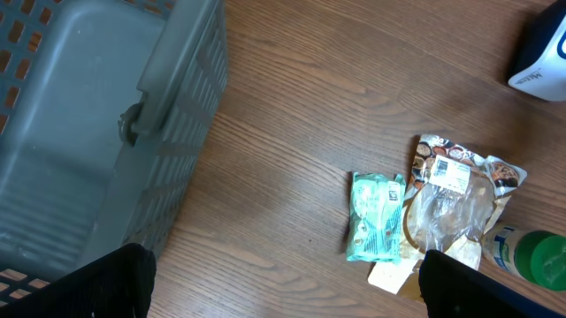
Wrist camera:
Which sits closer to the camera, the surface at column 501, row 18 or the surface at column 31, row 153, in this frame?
surface at column 31, row 153
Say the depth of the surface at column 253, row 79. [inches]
16.1
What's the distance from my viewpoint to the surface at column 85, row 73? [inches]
14.9
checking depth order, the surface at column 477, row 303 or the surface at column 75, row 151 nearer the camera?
surface at column 477, row 303
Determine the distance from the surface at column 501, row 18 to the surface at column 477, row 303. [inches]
20.3
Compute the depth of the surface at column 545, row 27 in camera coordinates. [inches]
15.1
